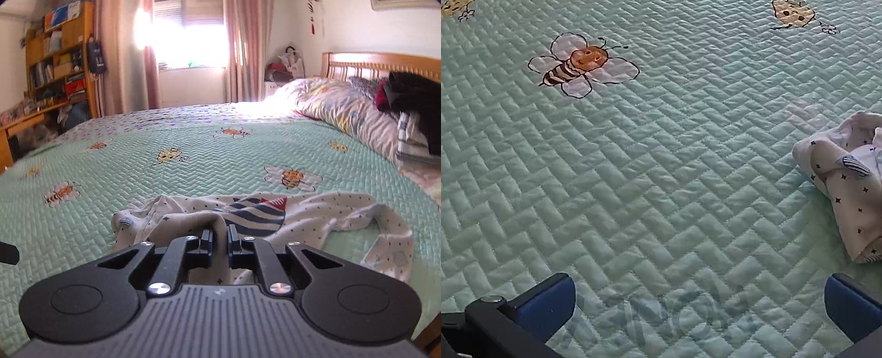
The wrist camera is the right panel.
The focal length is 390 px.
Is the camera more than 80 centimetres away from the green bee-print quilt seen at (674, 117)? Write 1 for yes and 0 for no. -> 0
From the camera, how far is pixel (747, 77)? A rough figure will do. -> 42 centimetres
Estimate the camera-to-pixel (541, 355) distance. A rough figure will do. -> 7 centimetres
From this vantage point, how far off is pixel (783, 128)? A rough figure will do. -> 36 centimetres
